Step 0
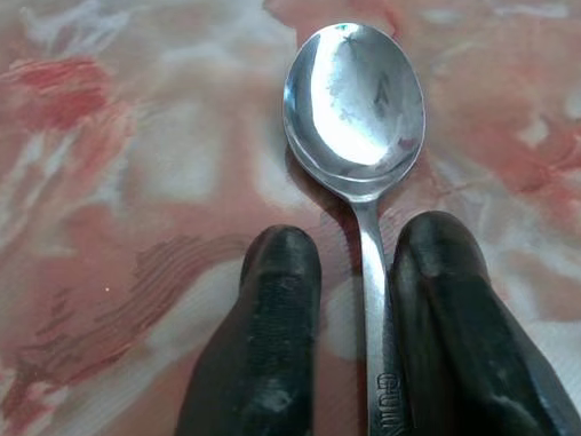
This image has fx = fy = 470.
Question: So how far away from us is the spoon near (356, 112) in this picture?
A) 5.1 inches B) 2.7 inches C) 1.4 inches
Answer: A

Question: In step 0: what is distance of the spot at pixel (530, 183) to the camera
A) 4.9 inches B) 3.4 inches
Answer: A

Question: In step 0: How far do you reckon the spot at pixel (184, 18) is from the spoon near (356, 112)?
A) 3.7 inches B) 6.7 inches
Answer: A

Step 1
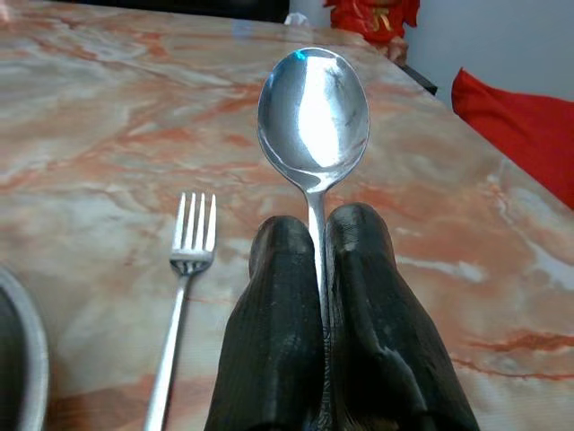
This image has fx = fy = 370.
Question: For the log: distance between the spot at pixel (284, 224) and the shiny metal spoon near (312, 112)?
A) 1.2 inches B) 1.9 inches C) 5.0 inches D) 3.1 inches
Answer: B

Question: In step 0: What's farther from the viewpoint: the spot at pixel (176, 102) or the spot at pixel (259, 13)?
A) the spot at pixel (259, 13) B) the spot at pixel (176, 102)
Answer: A

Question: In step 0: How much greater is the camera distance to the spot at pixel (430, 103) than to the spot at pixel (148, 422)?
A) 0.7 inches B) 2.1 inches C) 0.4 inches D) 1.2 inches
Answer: B

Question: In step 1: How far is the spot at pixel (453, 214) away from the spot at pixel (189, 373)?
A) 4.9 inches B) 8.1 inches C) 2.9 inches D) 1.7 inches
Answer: B

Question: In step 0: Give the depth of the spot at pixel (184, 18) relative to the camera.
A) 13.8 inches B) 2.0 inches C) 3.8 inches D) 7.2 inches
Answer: D

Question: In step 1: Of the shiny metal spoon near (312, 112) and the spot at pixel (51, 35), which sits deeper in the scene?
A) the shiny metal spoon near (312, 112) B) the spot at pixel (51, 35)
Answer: B

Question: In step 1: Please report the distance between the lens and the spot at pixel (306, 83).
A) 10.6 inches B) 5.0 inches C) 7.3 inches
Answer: B

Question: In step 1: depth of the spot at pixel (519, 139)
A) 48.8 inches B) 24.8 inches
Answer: B

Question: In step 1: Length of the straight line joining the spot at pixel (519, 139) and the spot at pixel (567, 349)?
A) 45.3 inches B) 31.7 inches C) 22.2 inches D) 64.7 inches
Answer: C

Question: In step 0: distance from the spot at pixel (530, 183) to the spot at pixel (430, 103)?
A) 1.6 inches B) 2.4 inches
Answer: A

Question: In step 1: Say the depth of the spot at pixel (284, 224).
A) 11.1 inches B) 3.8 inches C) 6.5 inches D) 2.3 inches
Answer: B

